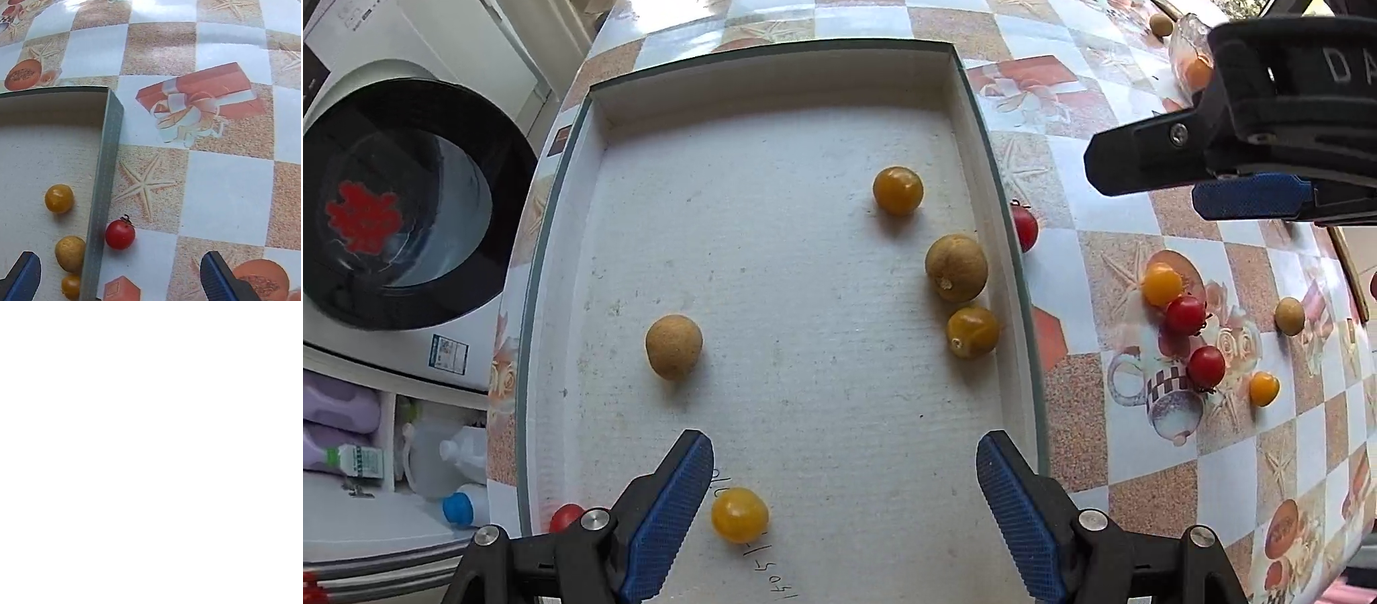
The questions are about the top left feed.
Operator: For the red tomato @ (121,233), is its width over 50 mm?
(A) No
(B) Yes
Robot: (A) No
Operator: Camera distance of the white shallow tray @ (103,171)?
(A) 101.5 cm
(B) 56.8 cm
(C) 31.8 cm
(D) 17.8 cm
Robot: (D) 17.8 cm
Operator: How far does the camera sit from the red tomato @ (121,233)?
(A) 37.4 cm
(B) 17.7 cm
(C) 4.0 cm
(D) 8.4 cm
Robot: (B) 17.7 cm
